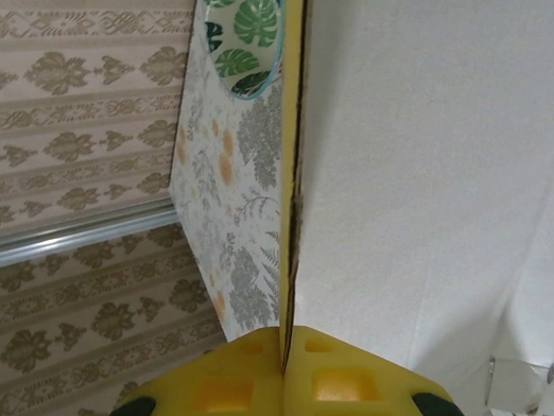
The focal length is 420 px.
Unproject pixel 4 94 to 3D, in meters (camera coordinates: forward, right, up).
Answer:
(0.493, -0.330, 0.137)

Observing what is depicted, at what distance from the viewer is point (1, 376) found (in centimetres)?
64.4

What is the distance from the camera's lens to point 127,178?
74.1 centimetres

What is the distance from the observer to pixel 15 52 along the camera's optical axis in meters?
0.454

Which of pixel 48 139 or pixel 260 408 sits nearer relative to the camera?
pixel 260 408

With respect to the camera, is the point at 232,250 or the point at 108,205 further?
the point at 108,205

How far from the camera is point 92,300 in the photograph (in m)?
0.739

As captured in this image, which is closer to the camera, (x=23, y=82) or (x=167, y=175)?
(x=23, y=82)

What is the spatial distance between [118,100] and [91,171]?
162 millimetres

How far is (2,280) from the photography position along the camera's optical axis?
713 mm

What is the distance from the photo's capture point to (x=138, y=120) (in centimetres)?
62.9

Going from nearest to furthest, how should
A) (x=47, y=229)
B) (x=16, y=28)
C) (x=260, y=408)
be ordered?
(x=260, y=408) → (x=16, y=28) → (x=47, y=229)

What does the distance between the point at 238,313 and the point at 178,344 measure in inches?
7.76

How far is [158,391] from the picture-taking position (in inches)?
2.61

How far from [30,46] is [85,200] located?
33.5 centimetres

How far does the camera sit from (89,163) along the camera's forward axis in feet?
2.181

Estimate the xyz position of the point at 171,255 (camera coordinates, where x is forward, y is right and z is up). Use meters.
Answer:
(0.824, -0.209, -0.093)

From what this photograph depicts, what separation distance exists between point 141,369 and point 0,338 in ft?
0.752

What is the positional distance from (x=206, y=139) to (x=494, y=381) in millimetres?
439

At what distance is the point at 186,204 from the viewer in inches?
28.27

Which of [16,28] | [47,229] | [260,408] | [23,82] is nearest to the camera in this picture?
[260,408]

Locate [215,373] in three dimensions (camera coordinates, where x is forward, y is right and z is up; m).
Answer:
(0.072, -0.011, -0.028)

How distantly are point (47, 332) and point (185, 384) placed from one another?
745mm
